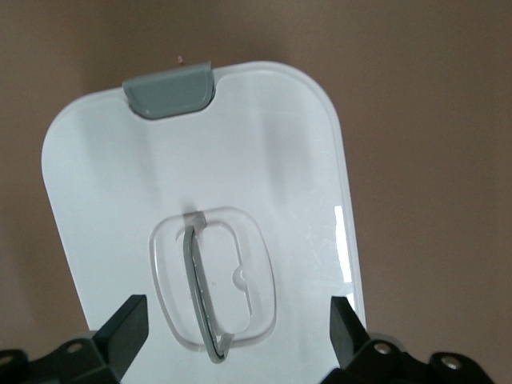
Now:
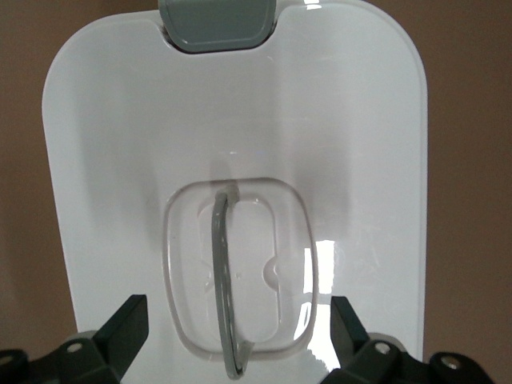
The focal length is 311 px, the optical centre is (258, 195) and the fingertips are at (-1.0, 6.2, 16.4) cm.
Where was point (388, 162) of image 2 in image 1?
[315, 185]
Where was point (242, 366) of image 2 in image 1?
[223, 353]
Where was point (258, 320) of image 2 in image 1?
[234, 316]
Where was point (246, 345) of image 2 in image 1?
[227, 336]
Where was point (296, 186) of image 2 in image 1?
[248, 210]
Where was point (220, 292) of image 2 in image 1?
[195, 299]
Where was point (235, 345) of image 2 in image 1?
[215, 337]
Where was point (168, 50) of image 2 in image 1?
[135, 118]
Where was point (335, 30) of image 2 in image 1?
[261, 90]
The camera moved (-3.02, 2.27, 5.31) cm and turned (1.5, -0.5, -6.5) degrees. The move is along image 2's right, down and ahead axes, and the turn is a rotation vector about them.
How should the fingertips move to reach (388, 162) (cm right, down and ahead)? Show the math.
In image 1: (315, 185)
Lens distortion: small
With the camera's turn undone = (315, 185) rotated by (-1.5, 0.5, 6.5) degrees = (318, 200)
Parallax in x = 318 - 388 = -70 px
Pixels from centre = 318 - 258 = 60 px
Depth = (focal length * move right - pixels from centre * move ahead) / parallax = (311 * (-3.02) - 60 * 5.31) / (-70) = (-939.22 - 318.6) / (-70) = -1257.82 / (-70) = 18.0 cm
Right of the camera = (x - centre x) * depth / focal length = (388 - 258) * 18.0 / 311 = 7.5 cm
Down from the camera = (y - centre y) * depth / focal length = (162 - 195) * 18.0 / 311 = -1.9 cm
From the fingertips = (right, down, depth) - fingertips = (7.5, -1.9, 18.0) - (-1.0, 6.2, 16.4) = (8.5, -8.1, 1.6) cm
Would the fingertips close on that exact spot? no
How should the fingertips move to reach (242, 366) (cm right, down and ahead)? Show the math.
In image 1: (223, 353)
Lens distortion: small
With the camera's turn undone = (223, 353) rotated by (-1.5, 0.5, 6.5) degrees = (207, 358)
Parallax in x = 207 - 242 = -35 px
Pixels from centre = 207 - 258 = -51 px
Depth = (focal length * move right - pixels from centre * move ahead) / parallax = (311 * (-3.02) - (-51) * 5.31) / (-35) = (-939.22 - (-270.81)) / (-35) = -668.41 / (-35) = 19.1 cm
Right of the camera = (x - centre x) * depth / focal length = (242 - 258) * 19.1 / 311 = -1.0 cm
Down from the camera = (y - centre y) * depth / focal length = (366 - 195) * 19.1 / 311 = 10.5 cm
From the fingertips = (right, down, depth) - fingertips = (-1.0, 10.5, 19.1) - (-1.0, 6.2, 16.4) = (0.0, 4.3, 2.7) cm
Would the fingertips close on that exact spot? no
